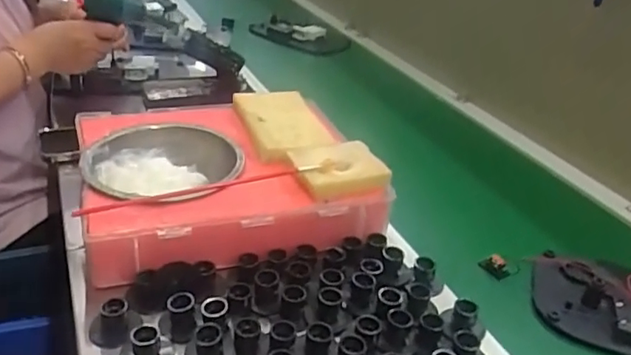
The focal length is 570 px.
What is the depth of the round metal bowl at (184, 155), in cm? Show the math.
Edge pixels: (80, 173), (236, 143)
Actual size ≈ 17.3 cm
Size in pixels = √((236 − 80)² + (173 − 143)²) = 159 px
Depth = focal length × actual size / size in pixels = 570 × 17.3 / 159 = 62.0 cm
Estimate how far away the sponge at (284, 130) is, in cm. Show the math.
Edge pixels: (233, 96), (336, 142)
Actual size ≈ 13.1 cm
Size in pixels = √((336 − 233)² + (142 − 96)²) = 113 px
Depth = focal length × actual size / size in pixels = 570 × 13.1 / 113 = 66.1 cm
